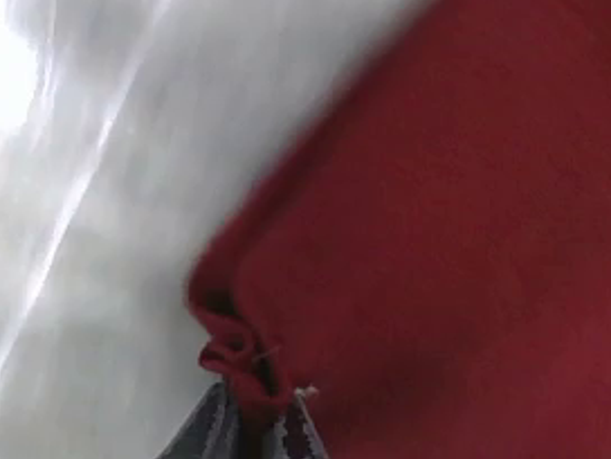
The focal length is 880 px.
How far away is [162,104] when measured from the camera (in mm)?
131

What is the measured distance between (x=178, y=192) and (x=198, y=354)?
0.029 metres

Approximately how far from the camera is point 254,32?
0.422ft

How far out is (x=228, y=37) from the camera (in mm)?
128

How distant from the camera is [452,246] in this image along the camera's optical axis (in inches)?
5.65

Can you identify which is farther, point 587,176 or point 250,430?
point 587,176

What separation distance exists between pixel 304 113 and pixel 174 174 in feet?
0.071

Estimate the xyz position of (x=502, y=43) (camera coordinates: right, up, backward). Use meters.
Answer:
(0.029, 0.027, -0.133)

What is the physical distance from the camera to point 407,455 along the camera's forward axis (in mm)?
157

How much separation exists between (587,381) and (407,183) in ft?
0.173

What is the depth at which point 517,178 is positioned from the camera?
141 millimetres

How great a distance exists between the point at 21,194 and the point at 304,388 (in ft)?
0.183

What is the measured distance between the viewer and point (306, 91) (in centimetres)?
13.3

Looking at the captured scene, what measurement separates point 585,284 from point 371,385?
0.040 metres

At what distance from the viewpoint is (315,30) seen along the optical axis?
130 millimetres

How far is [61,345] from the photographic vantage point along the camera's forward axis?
14.4 centimetres

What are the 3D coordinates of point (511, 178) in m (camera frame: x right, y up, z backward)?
(0.033, 0.008, -0.141)

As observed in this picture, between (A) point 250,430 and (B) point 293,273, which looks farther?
(B) point 293,273

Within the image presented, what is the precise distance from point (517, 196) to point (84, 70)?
0.228 feet

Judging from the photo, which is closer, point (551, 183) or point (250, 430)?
point (250, 430)

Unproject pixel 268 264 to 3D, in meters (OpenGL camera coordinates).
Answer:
(-0.006, -0.006, -0.141)
